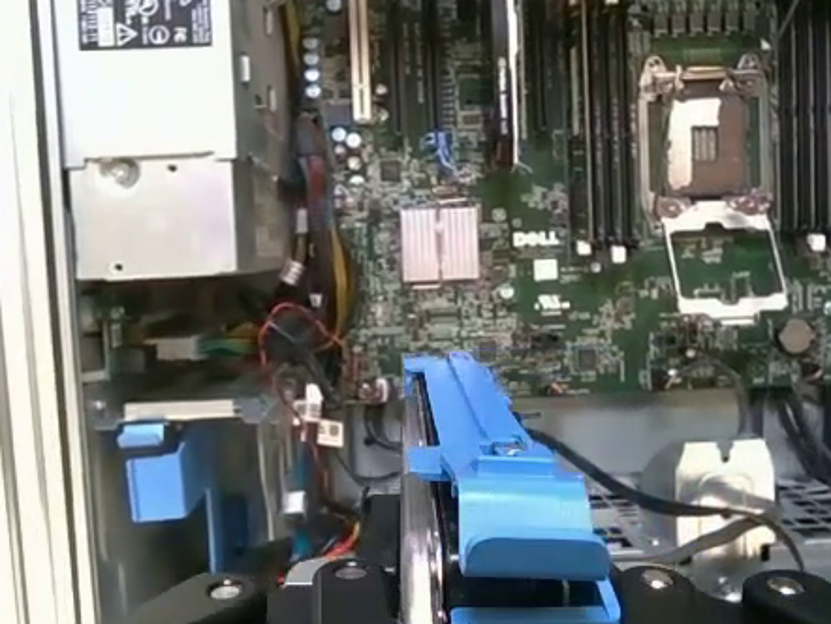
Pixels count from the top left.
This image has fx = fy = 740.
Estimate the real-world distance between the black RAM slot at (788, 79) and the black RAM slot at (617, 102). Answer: ~101mm.
